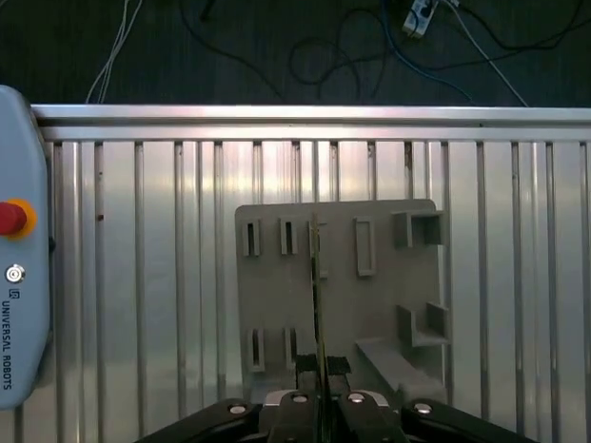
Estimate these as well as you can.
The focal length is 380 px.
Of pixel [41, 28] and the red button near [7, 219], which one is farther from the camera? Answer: pixel [41, 28]
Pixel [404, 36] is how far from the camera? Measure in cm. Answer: 124.5 centimetres from the camera.
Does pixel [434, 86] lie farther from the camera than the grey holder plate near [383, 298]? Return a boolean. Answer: True
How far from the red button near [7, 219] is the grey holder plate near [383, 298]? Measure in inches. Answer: 13.8 inches
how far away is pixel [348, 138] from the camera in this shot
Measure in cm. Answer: About 39.4 centimetres from the camera.
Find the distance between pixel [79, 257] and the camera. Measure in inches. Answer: Roughly 14.7 inches.
